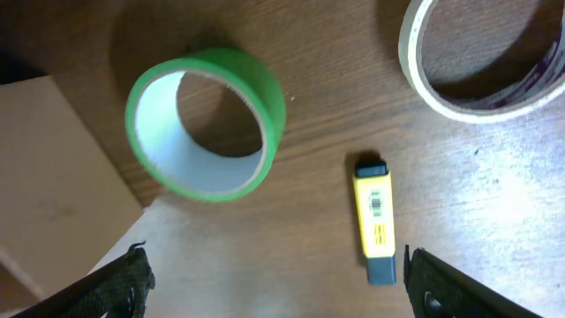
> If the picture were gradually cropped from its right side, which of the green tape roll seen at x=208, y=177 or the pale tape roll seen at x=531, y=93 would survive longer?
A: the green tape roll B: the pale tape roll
A
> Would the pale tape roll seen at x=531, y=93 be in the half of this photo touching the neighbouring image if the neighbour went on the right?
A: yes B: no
A
